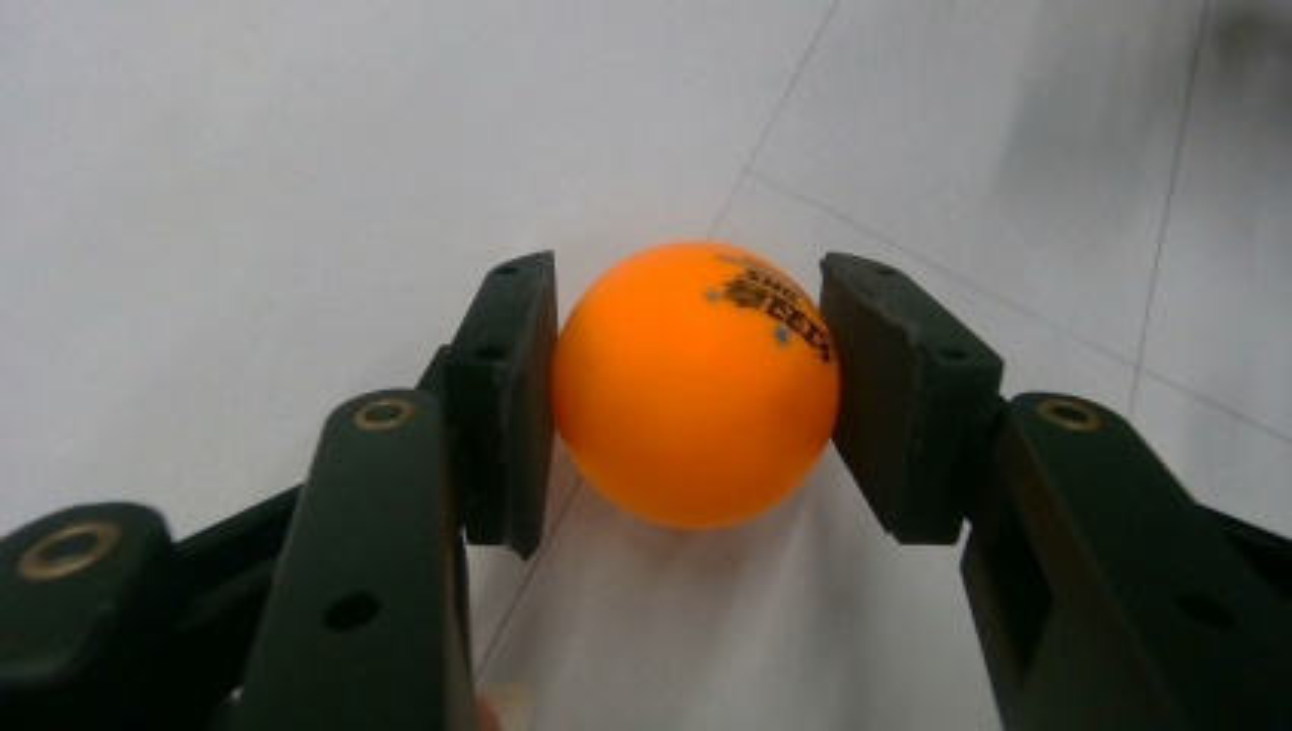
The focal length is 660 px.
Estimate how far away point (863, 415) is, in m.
0.094
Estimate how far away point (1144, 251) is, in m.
0.151
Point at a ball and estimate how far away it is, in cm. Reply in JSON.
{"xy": [693, 391], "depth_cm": 8.2}
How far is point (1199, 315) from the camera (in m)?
0.146
